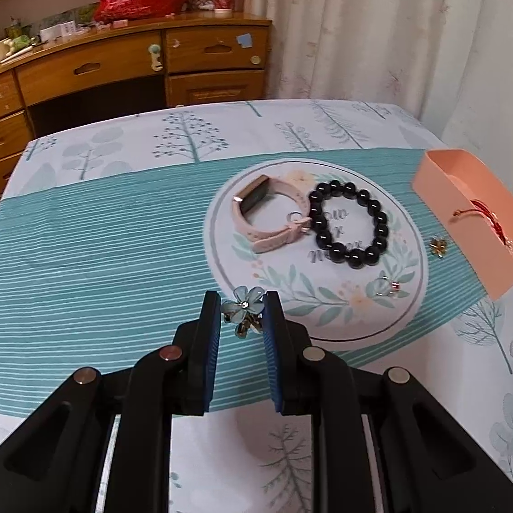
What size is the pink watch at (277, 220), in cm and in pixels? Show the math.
Real size ≈ 5.9 cm
Opposite edges: (249, 183), (293, 241)
Size in pixels = sqrt((293 - 249)^2 + (241 - 183)^2) = 73 px
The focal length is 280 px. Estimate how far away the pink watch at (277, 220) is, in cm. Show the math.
Distance = focal length * real size / size in pixels = 280 * 5.9 / 73 = 22.6 cm
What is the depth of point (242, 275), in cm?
19.9
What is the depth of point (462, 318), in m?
0.172
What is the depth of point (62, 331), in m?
0.160
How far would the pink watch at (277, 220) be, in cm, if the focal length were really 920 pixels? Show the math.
Distance = focal length * real size / size in pixels = 920 * 5.9 / 73 = 74.4 cm
